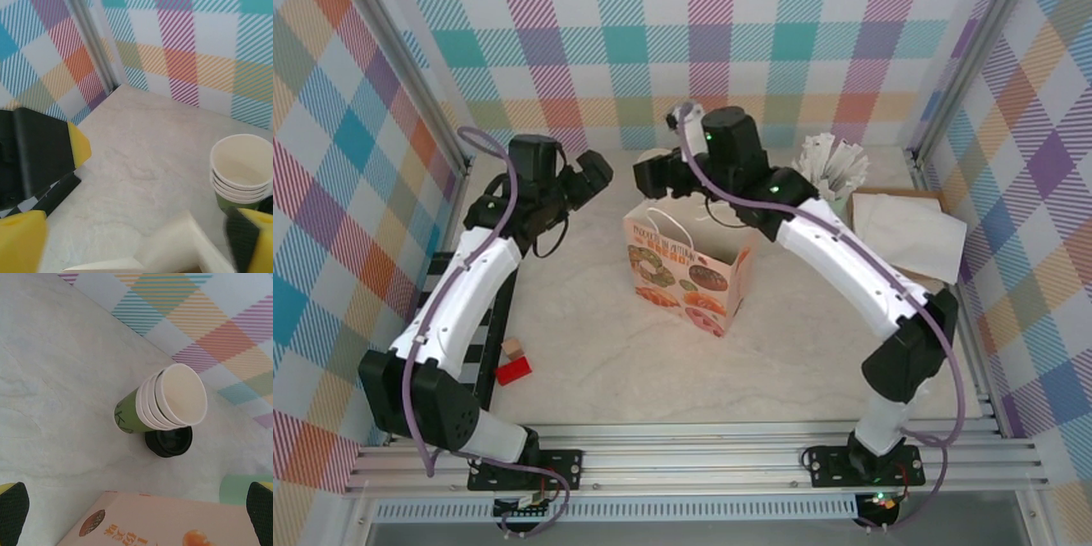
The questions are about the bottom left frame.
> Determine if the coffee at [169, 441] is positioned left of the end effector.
no
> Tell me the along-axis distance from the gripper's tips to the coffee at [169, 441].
roughly 29.6 centimetres
